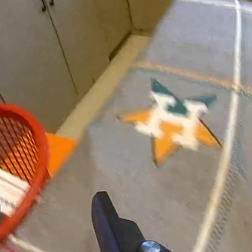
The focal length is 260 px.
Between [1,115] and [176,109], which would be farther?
[1,115]

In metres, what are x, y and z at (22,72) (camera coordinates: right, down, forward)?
(-0.391, -0.213, 0.915)

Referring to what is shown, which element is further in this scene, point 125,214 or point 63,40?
point 63,40

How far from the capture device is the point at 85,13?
120.7 centimetres

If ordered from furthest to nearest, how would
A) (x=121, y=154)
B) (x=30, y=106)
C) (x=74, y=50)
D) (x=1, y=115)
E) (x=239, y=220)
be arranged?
(x=74, y=50) > (x=30, y=106) > (x=1, y=115) > (x=121, y=154) > (x=239, y=220)

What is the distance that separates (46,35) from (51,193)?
0.931 meters

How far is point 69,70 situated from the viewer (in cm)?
120.6

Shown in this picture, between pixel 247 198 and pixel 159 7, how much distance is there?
1.580 metres

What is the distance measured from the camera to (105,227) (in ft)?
0.320

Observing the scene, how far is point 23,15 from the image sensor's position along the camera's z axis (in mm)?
844

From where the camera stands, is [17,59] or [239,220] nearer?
[239,220]

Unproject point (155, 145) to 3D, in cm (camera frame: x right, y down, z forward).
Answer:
(2.7, 1.7, 23.5)

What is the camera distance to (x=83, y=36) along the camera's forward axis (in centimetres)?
124.1

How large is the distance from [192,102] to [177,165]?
79 millimetres

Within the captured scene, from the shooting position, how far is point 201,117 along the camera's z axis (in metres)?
0.254

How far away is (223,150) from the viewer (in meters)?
0.226

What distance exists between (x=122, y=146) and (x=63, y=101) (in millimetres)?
1041

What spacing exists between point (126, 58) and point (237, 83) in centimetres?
137.0

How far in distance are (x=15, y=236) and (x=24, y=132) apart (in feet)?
0.470

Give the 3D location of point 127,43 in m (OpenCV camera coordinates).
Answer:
(0.033, -0.560, 1.711)

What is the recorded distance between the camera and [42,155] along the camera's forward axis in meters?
0.226

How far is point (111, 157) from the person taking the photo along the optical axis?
228 mm

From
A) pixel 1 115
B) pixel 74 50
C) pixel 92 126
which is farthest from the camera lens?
pixel 74 50
